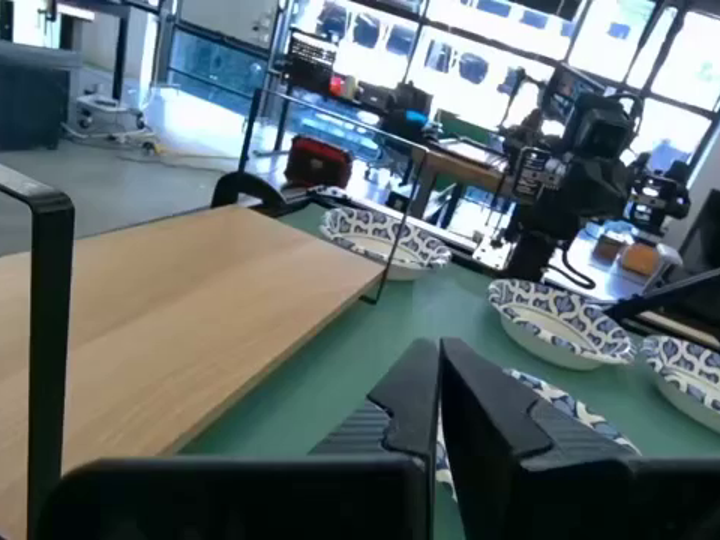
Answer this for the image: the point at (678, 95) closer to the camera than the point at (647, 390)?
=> No
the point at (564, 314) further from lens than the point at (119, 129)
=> No
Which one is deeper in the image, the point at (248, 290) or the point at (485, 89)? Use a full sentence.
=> Between the point at (485, 89) and the point at (248, 290), the more distant from the lens is the point at (485, 89).
